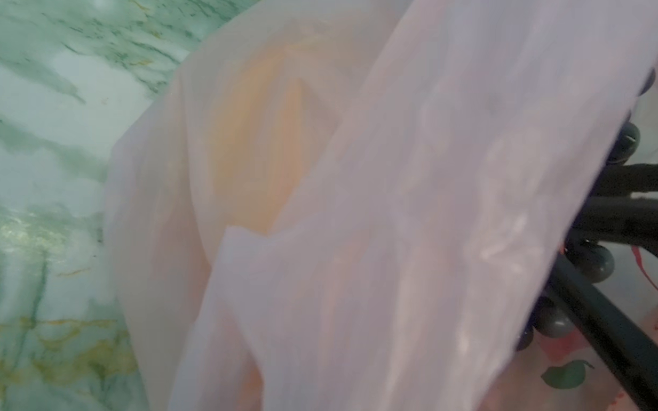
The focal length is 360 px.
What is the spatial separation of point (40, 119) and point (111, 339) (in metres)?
0.073

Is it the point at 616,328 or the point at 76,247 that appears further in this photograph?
the point at 76,247

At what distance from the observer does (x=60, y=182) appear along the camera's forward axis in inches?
4.44

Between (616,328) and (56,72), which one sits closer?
(616,328)

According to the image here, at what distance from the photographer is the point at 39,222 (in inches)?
4.28

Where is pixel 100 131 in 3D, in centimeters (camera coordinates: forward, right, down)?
(12.0, -8.1, -2.5)

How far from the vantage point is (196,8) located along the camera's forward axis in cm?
14.2

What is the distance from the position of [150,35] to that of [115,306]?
9.5 cm

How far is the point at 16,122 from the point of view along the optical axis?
0.108 m

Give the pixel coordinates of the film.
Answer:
(410,220)

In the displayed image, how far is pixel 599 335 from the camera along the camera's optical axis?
3.64 inches

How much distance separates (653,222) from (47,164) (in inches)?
6.45

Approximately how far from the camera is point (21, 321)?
10.4 cm

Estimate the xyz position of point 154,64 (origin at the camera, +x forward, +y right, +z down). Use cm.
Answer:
(13.1, -6.8, -5.2)

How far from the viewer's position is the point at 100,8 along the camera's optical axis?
12.4cm

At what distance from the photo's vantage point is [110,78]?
12.3 cm

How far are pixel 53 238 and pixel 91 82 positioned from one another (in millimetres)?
52
